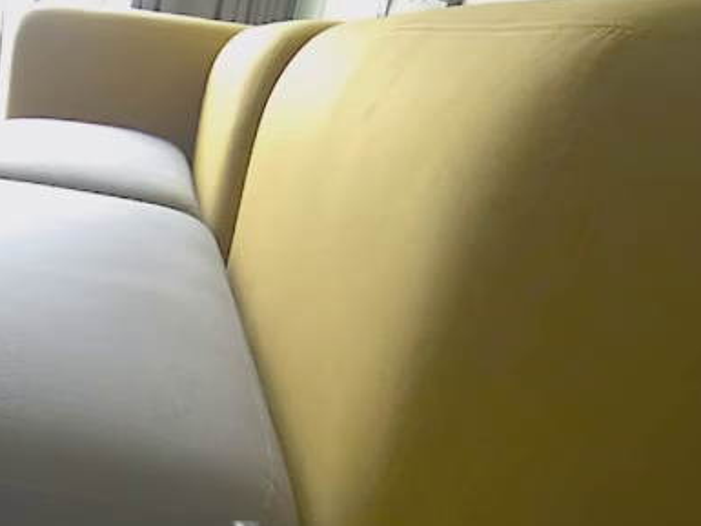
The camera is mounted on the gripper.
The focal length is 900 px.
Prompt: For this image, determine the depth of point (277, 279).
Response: 99.5 cm

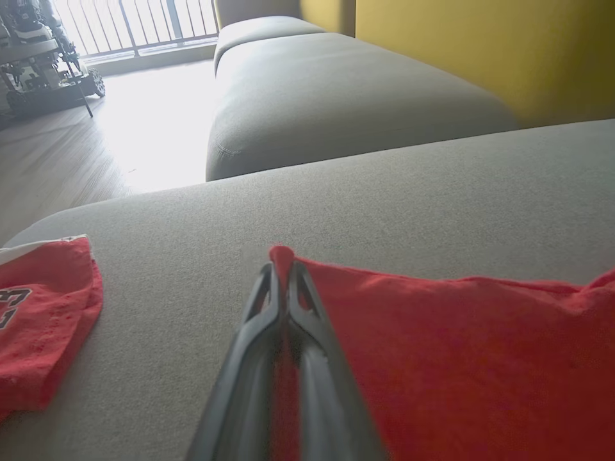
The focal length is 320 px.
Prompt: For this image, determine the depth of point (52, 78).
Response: 197.9 cm

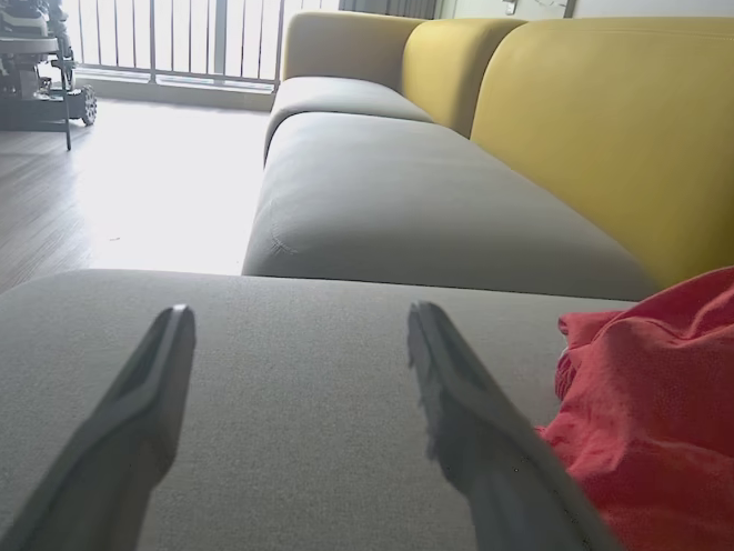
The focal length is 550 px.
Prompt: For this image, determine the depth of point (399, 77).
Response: 262.0 cm

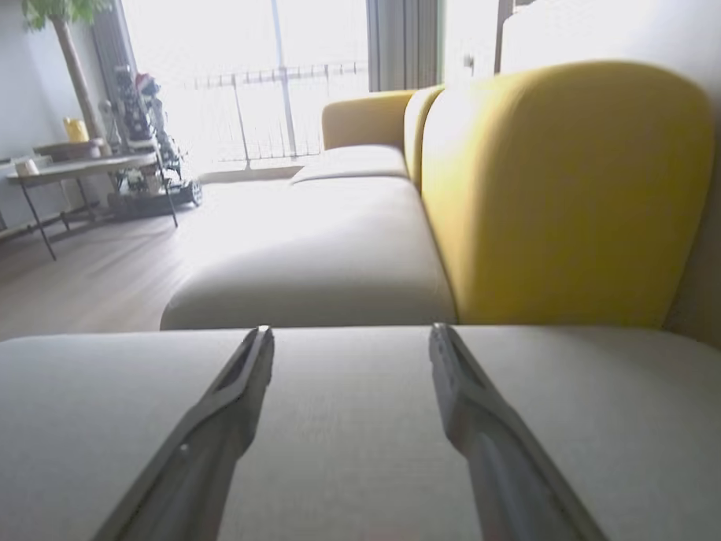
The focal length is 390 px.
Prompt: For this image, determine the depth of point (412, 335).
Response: 50.5 cm

